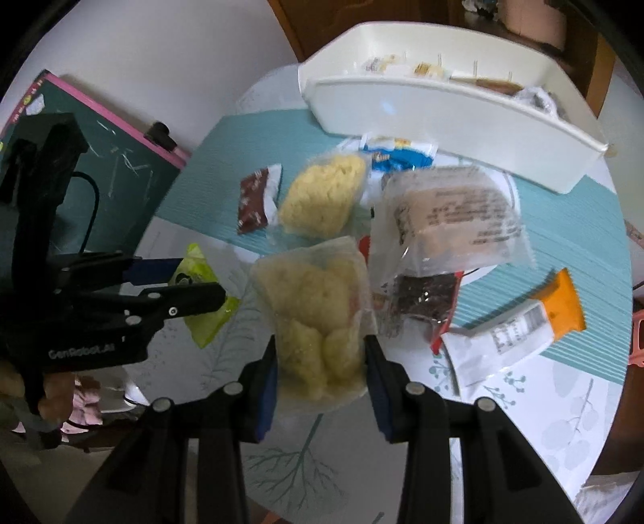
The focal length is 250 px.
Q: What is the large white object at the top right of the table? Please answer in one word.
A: Basket
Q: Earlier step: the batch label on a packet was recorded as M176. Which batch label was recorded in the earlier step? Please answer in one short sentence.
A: The recorded batch label was M176.
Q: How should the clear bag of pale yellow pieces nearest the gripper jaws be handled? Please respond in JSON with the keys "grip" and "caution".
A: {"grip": "Close the jaws gently around the sides of the bag", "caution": "Avoid squeezing hard, as the contents may be crushed or the bag may tear"}
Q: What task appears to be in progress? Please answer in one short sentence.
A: The gripper appears to be picking up packaged food items from a table, possibly to sort them into a container.
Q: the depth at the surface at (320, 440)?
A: 15.9 cm
